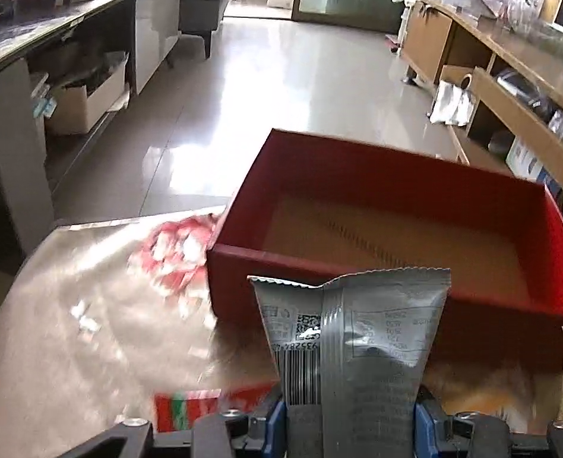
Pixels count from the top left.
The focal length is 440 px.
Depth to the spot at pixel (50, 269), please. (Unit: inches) 13.3 in.
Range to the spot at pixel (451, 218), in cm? 41.2 cm.
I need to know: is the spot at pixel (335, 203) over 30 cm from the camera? Yes.
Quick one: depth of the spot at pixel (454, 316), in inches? 10.4 in.
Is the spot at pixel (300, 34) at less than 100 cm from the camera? No.
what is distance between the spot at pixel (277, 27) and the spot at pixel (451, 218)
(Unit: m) 2.170 m.
